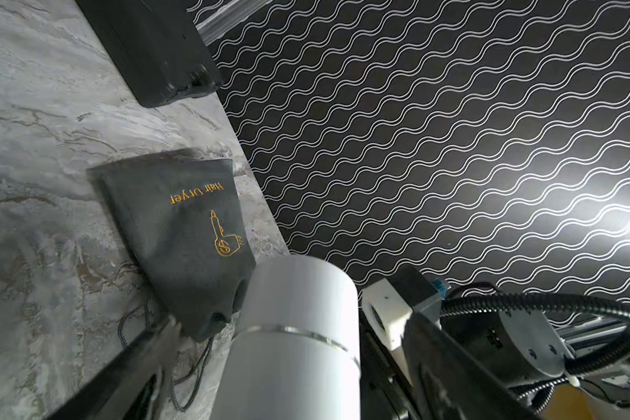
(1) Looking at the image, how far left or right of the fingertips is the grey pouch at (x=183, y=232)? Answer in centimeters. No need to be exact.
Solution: Left 13 cm
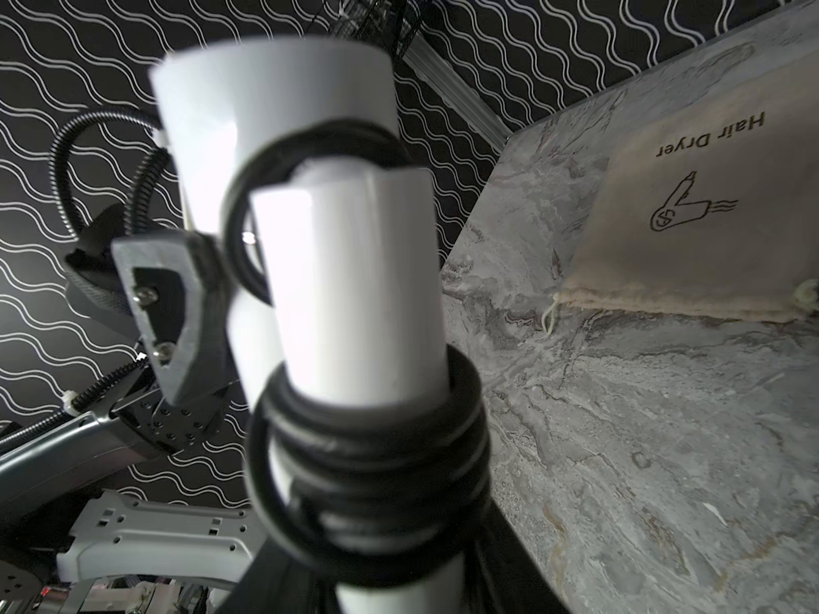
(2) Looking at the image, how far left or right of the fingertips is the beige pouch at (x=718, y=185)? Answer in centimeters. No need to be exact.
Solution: Right 30 cm
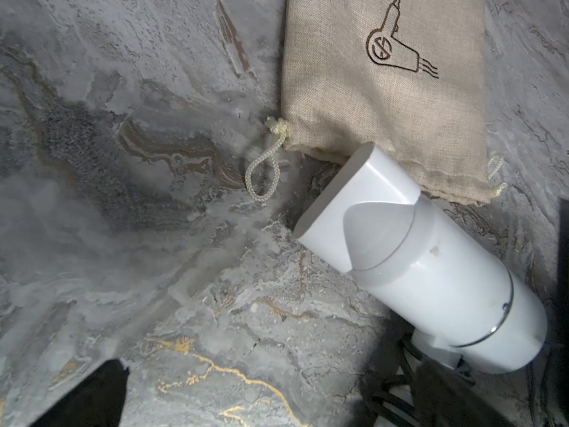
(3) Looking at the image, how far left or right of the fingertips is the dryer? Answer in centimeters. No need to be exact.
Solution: Right 8 cm
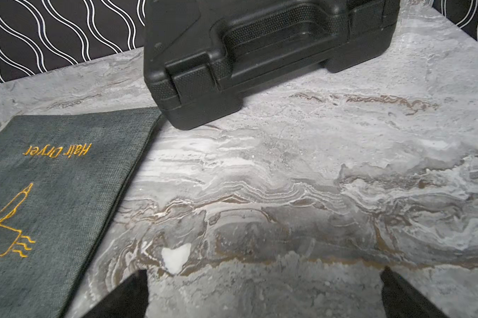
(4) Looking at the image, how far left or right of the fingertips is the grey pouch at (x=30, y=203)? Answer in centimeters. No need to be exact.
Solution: Left 21 cm
